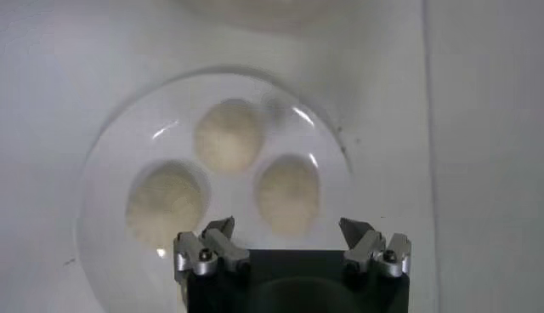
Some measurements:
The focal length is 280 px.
What's the camera depth reading for pixel (69, 39)?
=> 30.3cm
Please tell me the depth of pixel (90, 83) as seen from the camera.
=> 30.5cm
Please give distance of pixel (436, 264) from pixel (162, 102).
=> 41.6cm
need distance pixel (415, 77) to pixel (69, 39)
=> 43.8cm
How far away does pixel (368, 40) sit from the point where this was shot?
=> 38.3cm
How far back from the lens is pixel (415, 77)?
=> 39.7cm
So how far away from us is pixel (162, 102) in this picture?
=> 31.0cm
